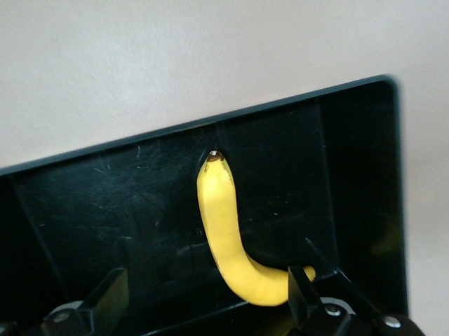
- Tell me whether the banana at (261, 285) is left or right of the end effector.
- It's right for the banana at (261, 285).
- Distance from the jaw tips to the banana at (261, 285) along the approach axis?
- About 0.110 meters.
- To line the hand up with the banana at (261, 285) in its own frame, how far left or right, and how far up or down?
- Move the gripper 0.046 meters right and 0.066 meters down.
